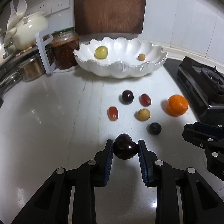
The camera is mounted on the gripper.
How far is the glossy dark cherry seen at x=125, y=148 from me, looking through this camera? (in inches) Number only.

4.2

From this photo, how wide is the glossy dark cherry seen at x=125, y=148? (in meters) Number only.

0.028

